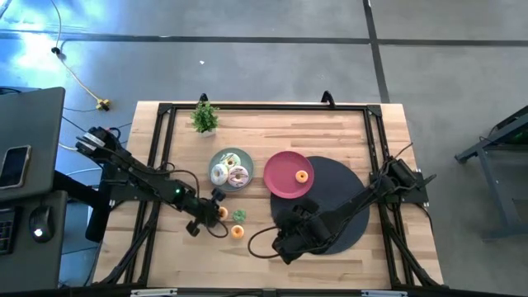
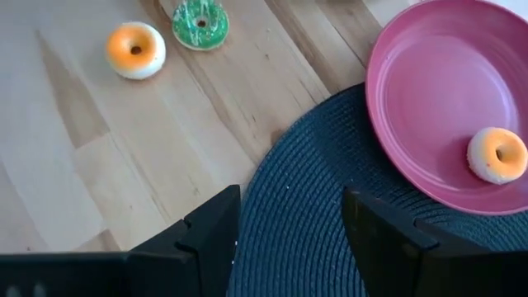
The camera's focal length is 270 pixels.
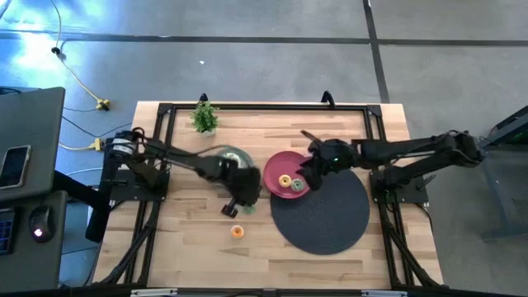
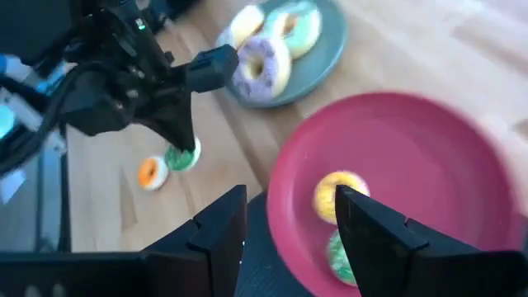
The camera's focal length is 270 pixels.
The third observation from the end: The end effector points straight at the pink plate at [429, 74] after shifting 14.7 cm to the right and 3.3 cm up.
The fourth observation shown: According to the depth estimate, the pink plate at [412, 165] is 24.6 cm from the camera.
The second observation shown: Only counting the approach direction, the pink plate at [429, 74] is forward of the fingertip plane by 17.3 cm.
